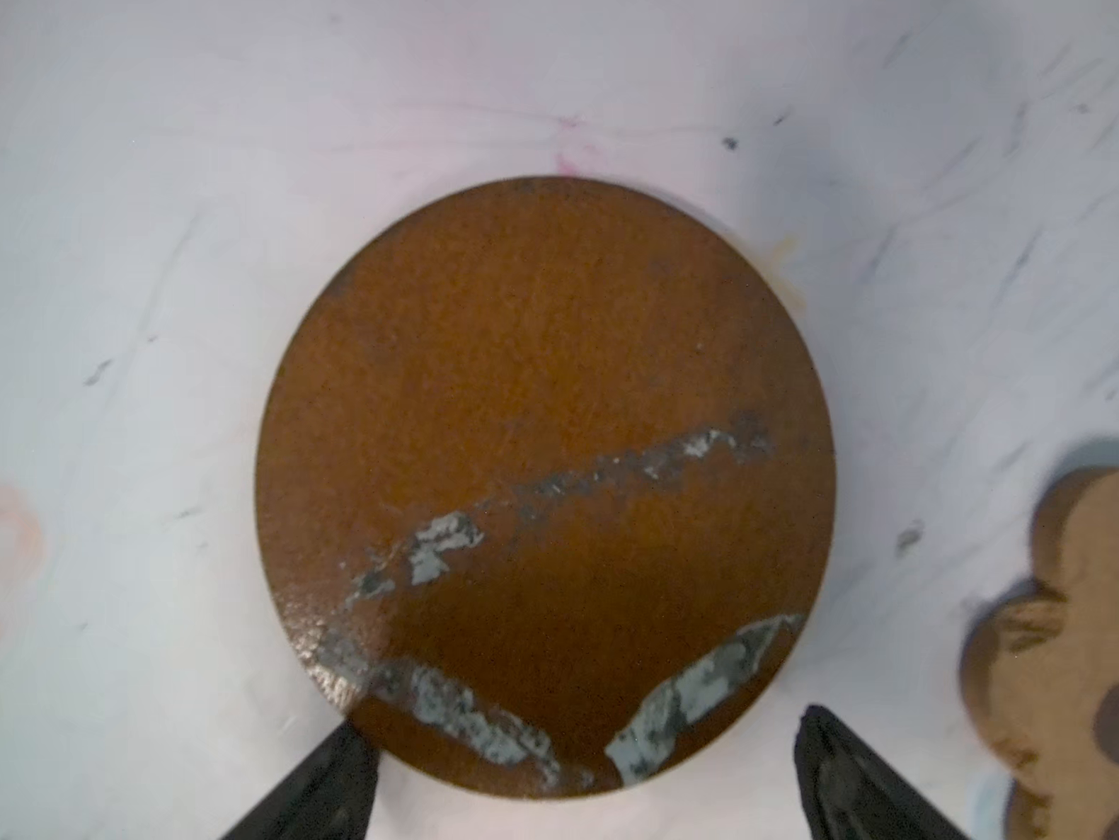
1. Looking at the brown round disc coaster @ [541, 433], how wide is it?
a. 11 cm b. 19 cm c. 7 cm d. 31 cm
a.
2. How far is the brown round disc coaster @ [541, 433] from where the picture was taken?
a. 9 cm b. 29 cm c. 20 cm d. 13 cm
a.
